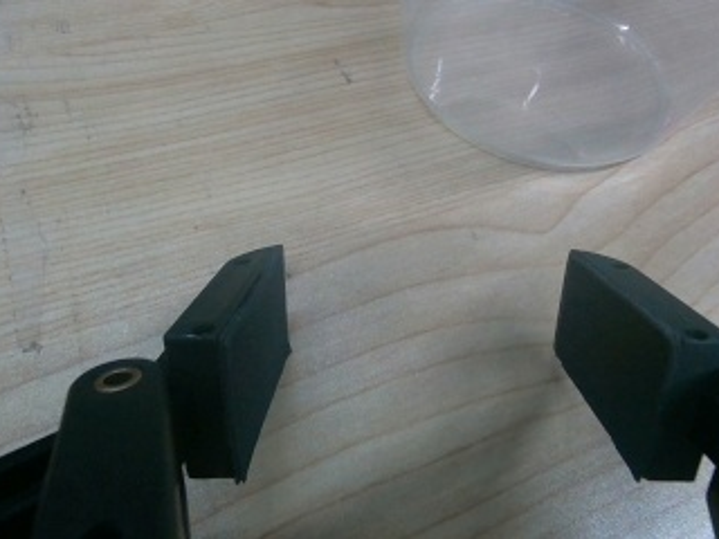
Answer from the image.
Depth-wise, the point at [342, 59] exceeds the point at [50, 189] by 1.1 inches.
The estimated distance from the point at [68, 59] to the point at [342, 59] is 3.3 inches.
The distance from the point at [25, 250] to the point at [122, 367] is 2.8 inches.
The camera sees the point at [562, 59] at a depth of 6.3 inches.
From the viewpoint of this photo, the point at [68, 59] is 6.0 inches away.
Measured from the camera, the point at [122, 367] is 2.7 inches away.
Measured from the camera, the point at [25, 250] is 4.7 inches away.
